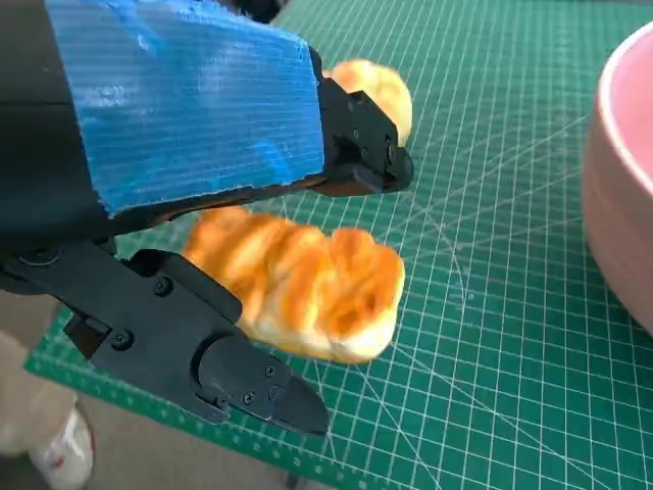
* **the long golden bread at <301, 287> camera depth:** 0.168 m
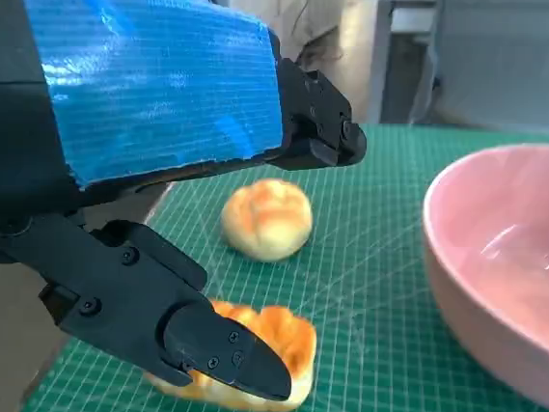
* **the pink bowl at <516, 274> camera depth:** 0.280 m
